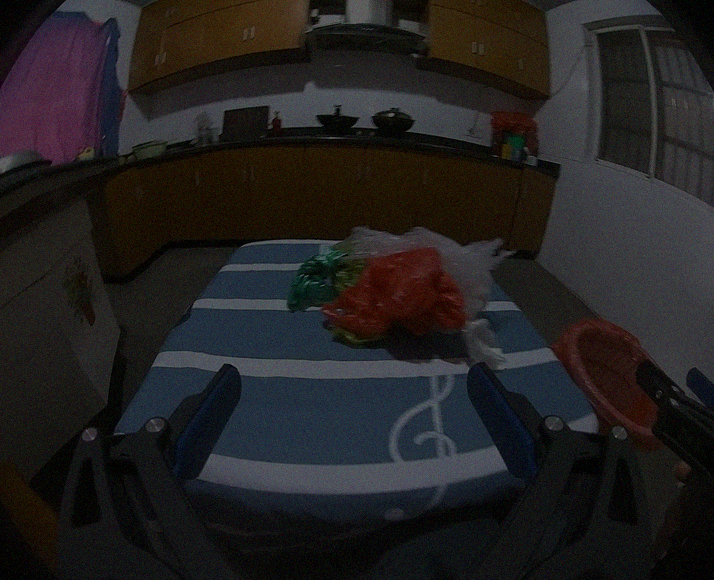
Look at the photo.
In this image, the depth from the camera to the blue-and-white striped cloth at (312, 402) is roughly twenty-six centimetres.
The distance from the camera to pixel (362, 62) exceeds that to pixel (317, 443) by one hundred forty-four centimetres.
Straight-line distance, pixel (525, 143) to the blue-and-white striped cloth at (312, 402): two hundred fifty-four centimetres.
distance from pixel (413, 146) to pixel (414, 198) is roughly thirty-six centimetres
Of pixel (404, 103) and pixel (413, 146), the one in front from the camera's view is pixel (413, 146).
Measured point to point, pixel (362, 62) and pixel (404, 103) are fifty-one centimetres apart.
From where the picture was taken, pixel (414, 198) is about one hundred seventy-five centimetres away.
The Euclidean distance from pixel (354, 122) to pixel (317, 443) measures two hundred centimetres.
